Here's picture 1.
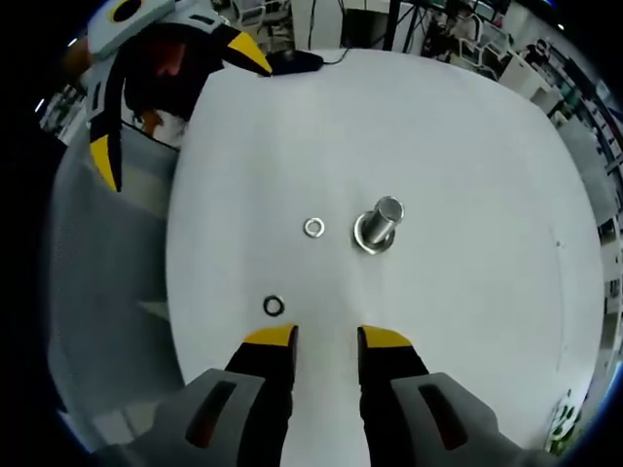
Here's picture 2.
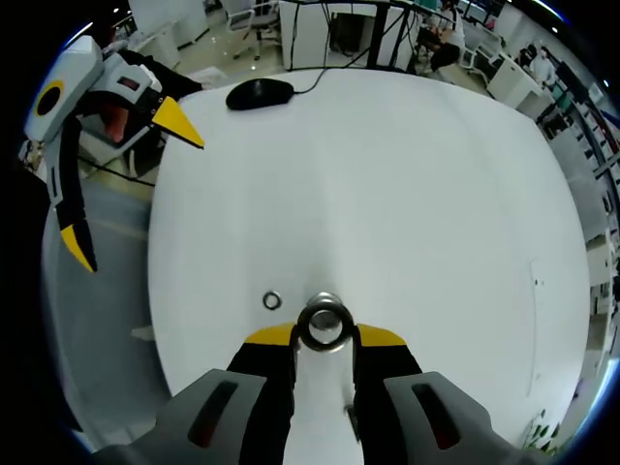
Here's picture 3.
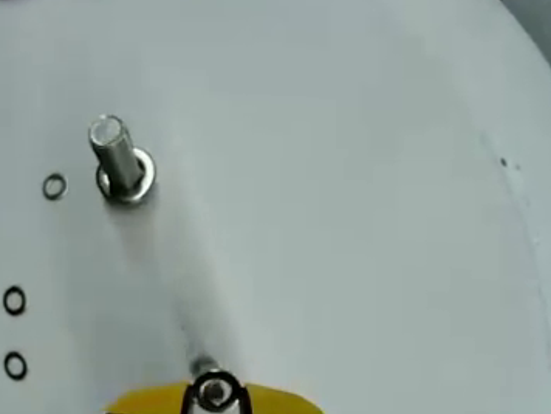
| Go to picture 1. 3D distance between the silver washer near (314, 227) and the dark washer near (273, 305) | 0.081 meters. |
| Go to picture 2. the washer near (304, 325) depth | 0.128 meters. |
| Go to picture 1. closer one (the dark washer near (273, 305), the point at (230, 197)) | The dark washer near (273, 305). |
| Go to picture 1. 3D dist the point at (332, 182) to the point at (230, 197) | 0.109 meters. |
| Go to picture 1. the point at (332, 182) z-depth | 0.203 meters. |
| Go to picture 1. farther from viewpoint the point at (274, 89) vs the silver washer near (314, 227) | The point at (274, 89). |
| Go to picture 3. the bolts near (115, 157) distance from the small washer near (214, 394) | 0.116 meters. |
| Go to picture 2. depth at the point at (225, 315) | 0.190 meters. |
